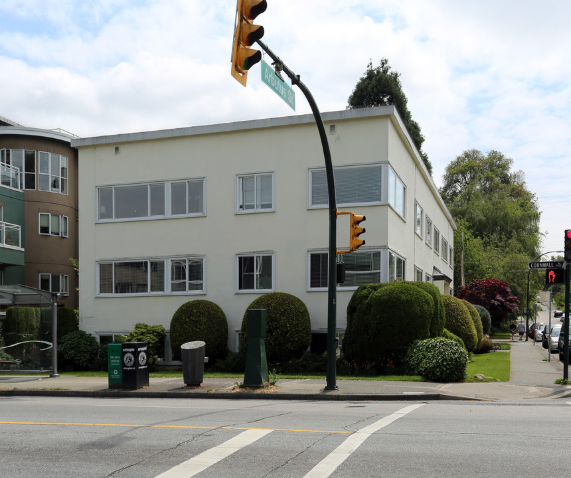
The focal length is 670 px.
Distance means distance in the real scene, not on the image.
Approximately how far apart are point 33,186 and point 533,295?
53514 millimetres

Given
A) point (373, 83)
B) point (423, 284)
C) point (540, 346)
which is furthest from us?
point (373, 83)

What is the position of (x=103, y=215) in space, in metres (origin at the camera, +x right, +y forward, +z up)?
(-6.73, 24.69, 0.87)

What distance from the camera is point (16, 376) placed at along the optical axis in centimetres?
2039

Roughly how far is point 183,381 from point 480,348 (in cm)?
1716

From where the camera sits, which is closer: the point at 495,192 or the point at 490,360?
the point at 490,360

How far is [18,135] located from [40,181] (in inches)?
101

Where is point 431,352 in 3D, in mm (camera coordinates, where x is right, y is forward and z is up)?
(3813, 17422, -2949)

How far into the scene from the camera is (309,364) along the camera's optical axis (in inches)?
789

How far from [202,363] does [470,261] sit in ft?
154

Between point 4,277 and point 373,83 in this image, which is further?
point 373,83

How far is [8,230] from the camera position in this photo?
31.7 m

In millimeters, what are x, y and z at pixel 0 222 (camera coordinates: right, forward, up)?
(-13066, 30719, 747)

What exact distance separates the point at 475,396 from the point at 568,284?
393 centimetres

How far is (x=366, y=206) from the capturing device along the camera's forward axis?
21094 mm

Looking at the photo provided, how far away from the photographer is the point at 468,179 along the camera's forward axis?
2886 inches

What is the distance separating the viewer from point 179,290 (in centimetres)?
2330

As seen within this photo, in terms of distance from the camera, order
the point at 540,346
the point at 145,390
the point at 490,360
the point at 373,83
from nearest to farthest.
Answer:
the point at 145,390
the point at 490,360
the point at 540,346
the point at 373,83

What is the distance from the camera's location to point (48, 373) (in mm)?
20422

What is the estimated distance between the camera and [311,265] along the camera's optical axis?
2164 cm

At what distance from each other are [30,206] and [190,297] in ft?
49.8

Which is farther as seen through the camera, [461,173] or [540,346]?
[461,173]

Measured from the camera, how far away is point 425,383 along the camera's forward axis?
1623cm
